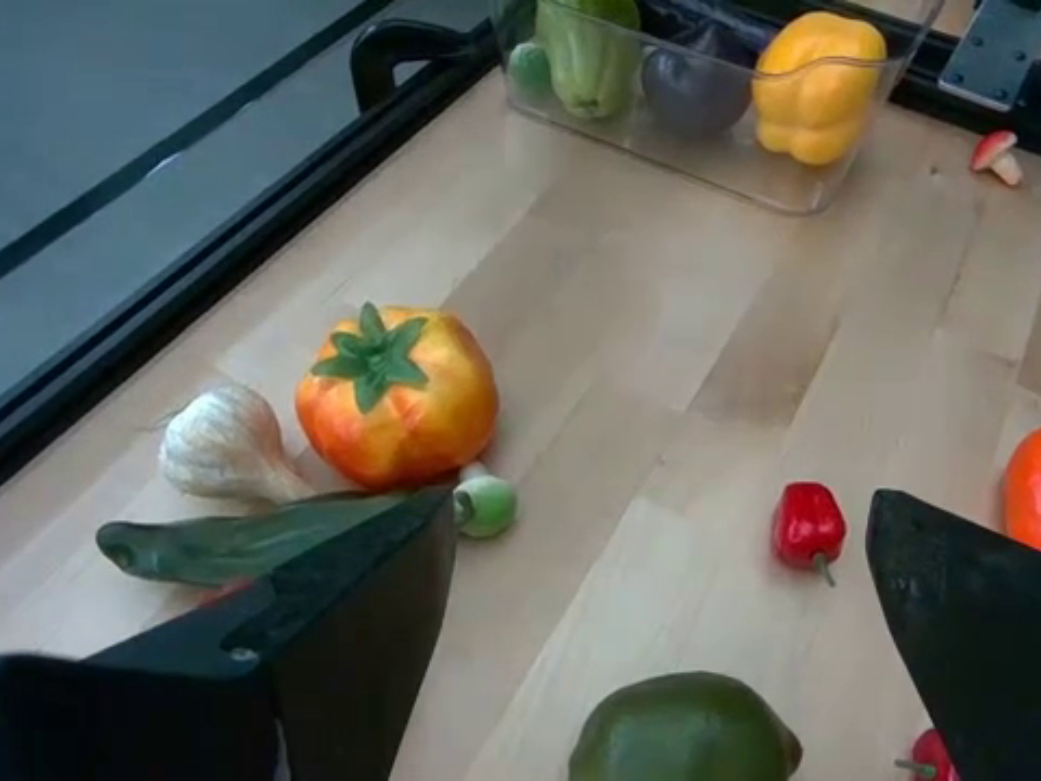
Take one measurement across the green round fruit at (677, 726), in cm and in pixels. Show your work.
Real size ~ 6.6 cm
Opposite edges: (584, 726), (784, 726)
Size in the image = 784 - 584 = 200 px
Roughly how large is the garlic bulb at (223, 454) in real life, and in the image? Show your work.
Real size ~ 4.7 cm
Opposite edges: (195, 397), (247, 500)
Size in the image = sqrt((247 - 195)**2 + (500 - 397)**2) = 115 px
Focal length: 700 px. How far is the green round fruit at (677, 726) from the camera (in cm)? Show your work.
Depth = focal length * real size / size in the image = 700 * 6.6 / 200 = 23.1 cm
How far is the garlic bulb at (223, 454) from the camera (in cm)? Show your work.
Depth = focal length * real size / size in the image = 700 * 4.7 / 115 = 28.6 cm
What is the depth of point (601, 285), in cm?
38.6
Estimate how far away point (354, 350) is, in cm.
27.9
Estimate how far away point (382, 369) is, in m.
0.275
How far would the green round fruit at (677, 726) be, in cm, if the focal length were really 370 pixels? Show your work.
Depth = focal length * real size / size in the image = 370 * 6.6 / 200 = 12.2 cm
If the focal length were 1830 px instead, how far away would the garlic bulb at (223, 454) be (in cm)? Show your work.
Depth = focal length * real size / size in the image = 1830 * 4.7 / 115 = 74.8 cm
